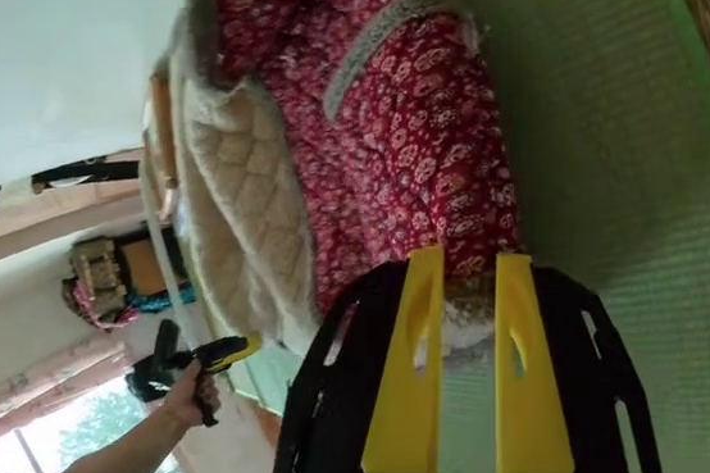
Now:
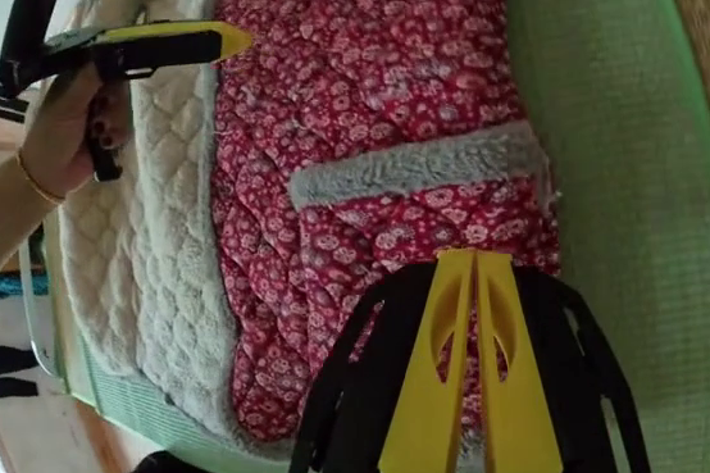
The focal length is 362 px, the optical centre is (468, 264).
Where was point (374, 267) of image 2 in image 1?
hidden
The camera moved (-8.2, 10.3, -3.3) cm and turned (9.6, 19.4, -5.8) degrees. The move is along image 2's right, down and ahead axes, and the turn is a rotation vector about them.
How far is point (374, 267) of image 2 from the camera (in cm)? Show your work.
In image 1: hidden, so can't triangulate
Estimated depth ≈ 20.5 cm
